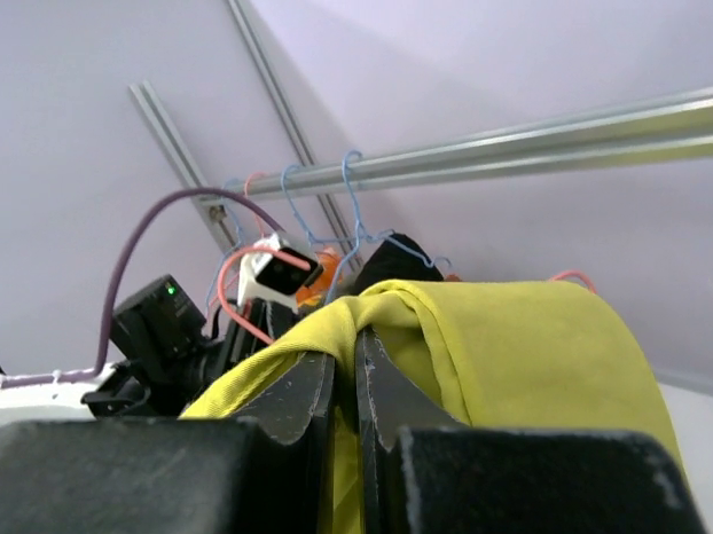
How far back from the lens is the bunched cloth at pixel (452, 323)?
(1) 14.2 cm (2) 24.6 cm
1
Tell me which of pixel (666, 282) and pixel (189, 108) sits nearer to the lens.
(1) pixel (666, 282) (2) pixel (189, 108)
1
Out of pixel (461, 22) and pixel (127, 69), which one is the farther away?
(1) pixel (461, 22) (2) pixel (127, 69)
2
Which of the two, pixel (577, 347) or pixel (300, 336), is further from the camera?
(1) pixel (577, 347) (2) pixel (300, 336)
1
